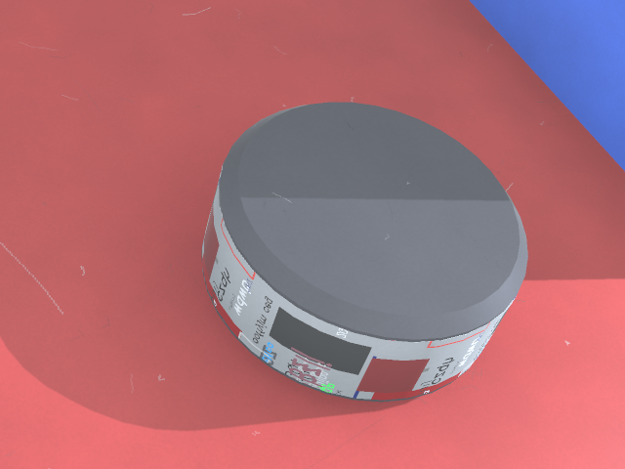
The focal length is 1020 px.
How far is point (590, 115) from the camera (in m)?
0.371
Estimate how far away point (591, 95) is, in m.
0.369
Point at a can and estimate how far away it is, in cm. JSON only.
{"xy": [360, 250], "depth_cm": 25.3}
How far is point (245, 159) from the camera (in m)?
0.265
